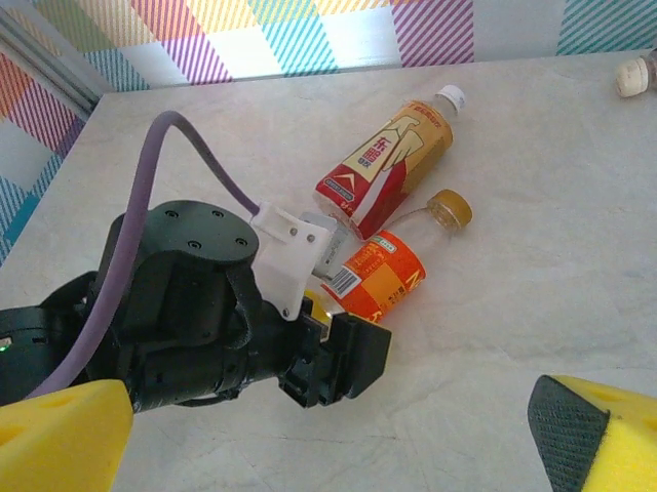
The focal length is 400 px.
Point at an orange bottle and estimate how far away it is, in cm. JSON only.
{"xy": [388, 275], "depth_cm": 33.6}
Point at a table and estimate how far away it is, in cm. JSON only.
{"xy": [534, 256], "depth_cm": 35.6}
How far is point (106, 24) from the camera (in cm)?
58.4
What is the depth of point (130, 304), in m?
0.180
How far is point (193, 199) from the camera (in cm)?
53.0
